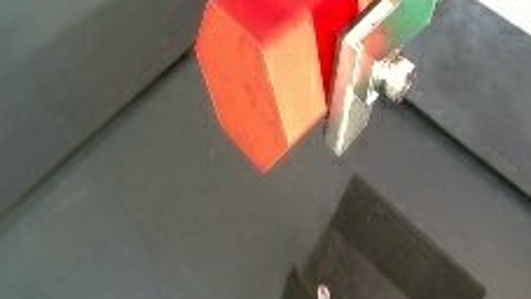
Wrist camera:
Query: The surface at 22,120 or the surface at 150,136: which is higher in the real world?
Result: the surface at 22,120
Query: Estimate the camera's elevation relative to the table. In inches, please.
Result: 11.5 inches
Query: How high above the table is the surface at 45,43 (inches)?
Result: 2.4 inches
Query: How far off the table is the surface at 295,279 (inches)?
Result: 2.7 inches
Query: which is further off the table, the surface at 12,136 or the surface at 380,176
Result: the surface at 12,136
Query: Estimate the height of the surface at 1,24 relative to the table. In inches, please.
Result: 3.1 inches
